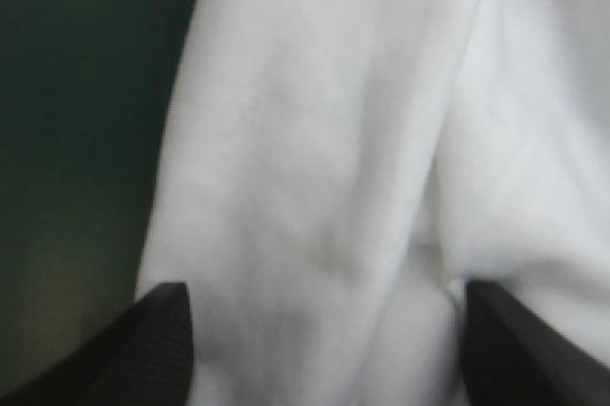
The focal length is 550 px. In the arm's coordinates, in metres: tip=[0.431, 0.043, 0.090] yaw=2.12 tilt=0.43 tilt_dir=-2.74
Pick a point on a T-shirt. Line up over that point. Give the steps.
T-shirt: at (342, 158)
Spot straight below the gripper: (333, 321)
Offset right in the image ≈ 0.002 m
Offset up in the image ≈ 0.034 m
Image right, in the arm's axes = (cos(yaw), sin(yaw)) = (cos(2.12), sin(2.12)) = (-0.522, 0.853)
Image up, in the arm's axes = (-sin(yaw), cos(yaw)) = (-0.853, -0.522)
Move = offset right × image right + offset up × image up = 0.002 × (-0.522, 0.853) + 0.034 × (-0.853, -0.522) = (-0.030, -0.016) m
Goal = tip + move = (0.431, 0.043) + (-0.030, -0.016) = (0.401, 0.027) m
Length of the move = √((-0.030)² + (-0.016)²) = 0.034 m
Lined up already (within 0.02 m)? 0.034 ≥ 0.02, so no
